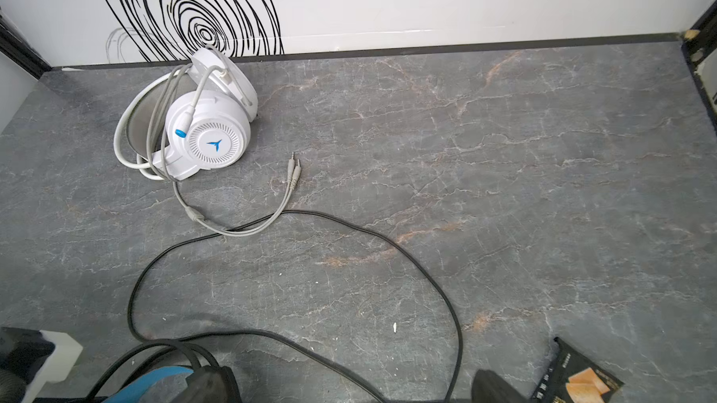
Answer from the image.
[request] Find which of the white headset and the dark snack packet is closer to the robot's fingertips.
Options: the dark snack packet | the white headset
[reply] the dark snack packet
